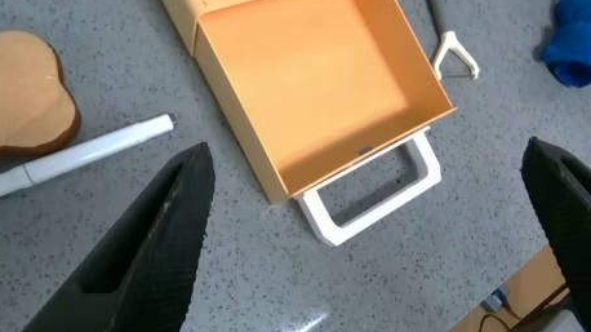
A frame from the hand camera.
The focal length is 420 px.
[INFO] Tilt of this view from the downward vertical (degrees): 22
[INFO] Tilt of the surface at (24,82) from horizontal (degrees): 0
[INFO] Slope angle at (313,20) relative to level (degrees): 8
